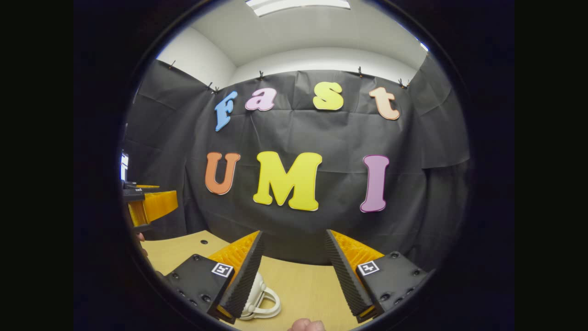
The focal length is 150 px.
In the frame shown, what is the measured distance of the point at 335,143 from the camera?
30.39 inches

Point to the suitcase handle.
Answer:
(266, 300)

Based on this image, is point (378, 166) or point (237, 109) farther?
point (237, 109)

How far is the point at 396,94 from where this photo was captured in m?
0.68

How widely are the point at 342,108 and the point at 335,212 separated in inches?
26.66

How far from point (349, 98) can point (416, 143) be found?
20.49 inches

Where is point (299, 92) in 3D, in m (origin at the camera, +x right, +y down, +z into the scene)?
(0.046, -0.644, 0.832)

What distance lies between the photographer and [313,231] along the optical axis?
787 millimetres

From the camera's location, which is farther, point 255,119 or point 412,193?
point 255,119

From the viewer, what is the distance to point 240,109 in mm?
968

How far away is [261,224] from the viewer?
2.856 ft

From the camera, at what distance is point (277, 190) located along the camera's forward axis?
84.0 cm

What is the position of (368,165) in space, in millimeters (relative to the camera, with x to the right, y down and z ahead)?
(392, -81, 714)

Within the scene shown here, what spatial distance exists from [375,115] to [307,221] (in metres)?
0.81

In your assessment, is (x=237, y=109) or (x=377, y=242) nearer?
(x=377, y=242)

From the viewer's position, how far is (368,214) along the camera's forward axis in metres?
0.71

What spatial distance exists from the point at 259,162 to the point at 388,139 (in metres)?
0.77

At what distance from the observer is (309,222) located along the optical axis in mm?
794
